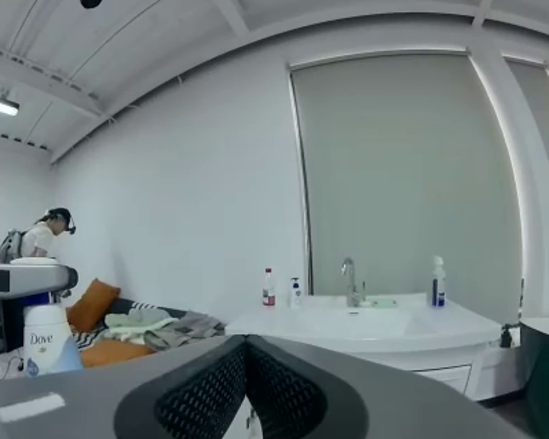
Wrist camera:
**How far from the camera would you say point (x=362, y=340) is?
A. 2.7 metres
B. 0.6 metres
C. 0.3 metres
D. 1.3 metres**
B. 0.6 metres

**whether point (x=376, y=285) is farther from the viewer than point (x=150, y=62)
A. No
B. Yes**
A. No

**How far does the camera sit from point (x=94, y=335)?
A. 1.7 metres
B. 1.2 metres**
B. 1.2 metres

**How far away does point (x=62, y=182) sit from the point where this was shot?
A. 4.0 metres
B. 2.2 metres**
B. 2.2 metres

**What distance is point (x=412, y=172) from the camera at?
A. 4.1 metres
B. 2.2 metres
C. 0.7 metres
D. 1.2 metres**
D. 1.2 metres

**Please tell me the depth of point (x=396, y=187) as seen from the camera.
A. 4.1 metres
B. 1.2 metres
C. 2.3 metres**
B. 1.2 metres

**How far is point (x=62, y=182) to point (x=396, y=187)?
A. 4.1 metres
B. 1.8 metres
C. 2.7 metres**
A. 4.1 metres

